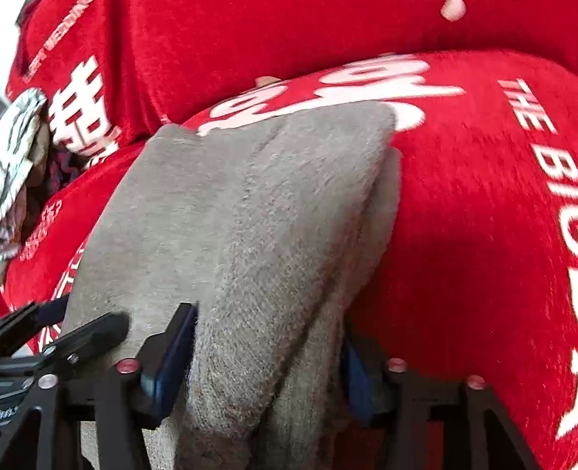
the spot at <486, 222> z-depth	4.6 inches
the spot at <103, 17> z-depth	13.4 inches
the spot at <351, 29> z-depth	11.1 inches
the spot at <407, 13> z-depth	9.5 inches
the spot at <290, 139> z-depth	5.7 inches
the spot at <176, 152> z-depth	8.4 inches
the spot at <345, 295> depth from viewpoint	4.0 inches
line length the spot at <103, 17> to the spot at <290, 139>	21.4 inches
